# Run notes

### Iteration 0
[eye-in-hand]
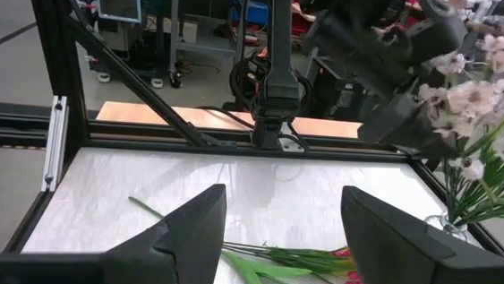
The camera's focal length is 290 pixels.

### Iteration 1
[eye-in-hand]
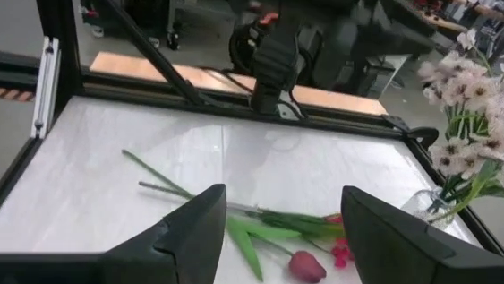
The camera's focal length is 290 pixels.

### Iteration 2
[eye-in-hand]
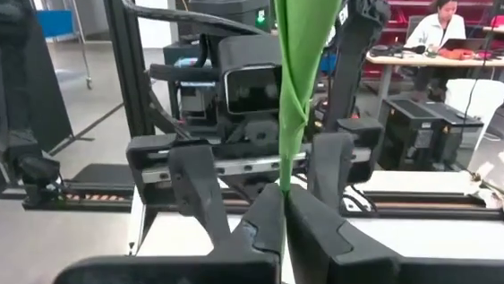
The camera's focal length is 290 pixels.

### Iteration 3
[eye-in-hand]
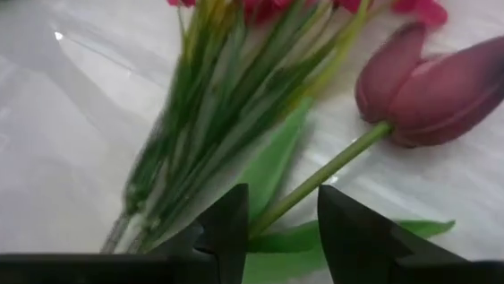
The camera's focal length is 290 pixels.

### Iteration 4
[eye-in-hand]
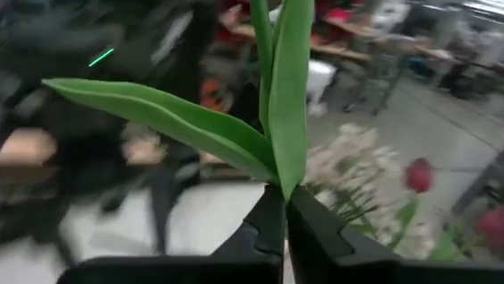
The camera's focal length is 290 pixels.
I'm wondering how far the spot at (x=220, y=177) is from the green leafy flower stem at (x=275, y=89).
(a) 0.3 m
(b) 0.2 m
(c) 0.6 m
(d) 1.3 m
c
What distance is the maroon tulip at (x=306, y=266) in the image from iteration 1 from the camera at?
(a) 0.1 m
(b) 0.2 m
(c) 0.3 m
c
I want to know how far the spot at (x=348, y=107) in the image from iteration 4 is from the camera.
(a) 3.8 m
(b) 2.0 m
a
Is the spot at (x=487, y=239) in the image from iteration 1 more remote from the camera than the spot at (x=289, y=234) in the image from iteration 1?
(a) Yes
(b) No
a
